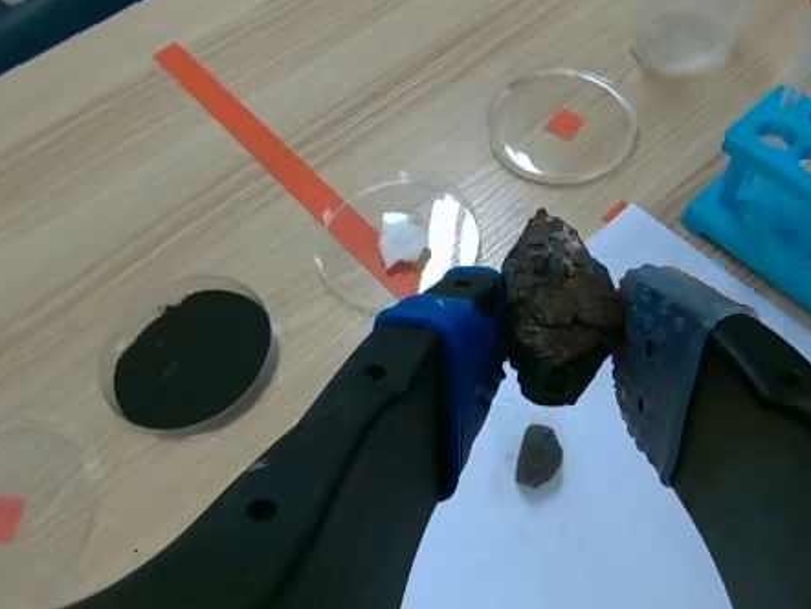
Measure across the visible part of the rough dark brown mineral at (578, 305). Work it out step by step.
Actual span ≈ 2.3 cm
Opposite edges: (507, 309), (620, 304)
Apparent span = sqrt((620 - 507)^2 + (309 - 304)^2) = 113 px
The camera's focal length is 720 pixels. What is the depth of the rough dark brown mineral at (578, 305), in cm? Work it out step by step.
Distance from the camera = focal length * actual span / apparent span = 720 * 2.3 / 113 = 14.7 cm
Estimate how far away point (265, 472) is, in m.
0.082
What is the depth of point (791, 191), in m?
0.327
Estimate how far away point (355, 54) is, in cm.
48.5
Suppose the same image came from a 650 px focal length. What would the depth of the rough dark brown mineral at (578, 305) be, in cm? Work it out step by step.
Distance from the camera = focal length * actual span / apparent span = 650 * 2.3 / 113 = 13.2 cm
